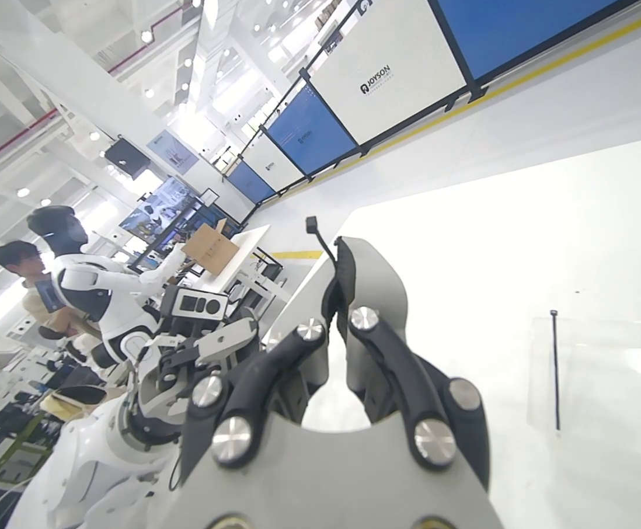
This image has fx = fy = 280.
Looking at the spot at 322,107 and the spot at 565,107, the camera sits closer to the spot at 565,107.
Between the spot at 327,208 and the spot at 267,101, the one that lies farther from the camera is the spot at 267,101.
Of the spot at 215,101 and the spot at 170,195, the one nearer the lens is the spot at 170,195.
Between the spot at 170,195 and the spot at 565,107, the distance is 5.2 m.
The distance from the camera to the spot at 578,376 comes out to 0.2 m.
The real-world distance between the spot at 267,101 and the spot at 578,376 is approximately 7.1 m.
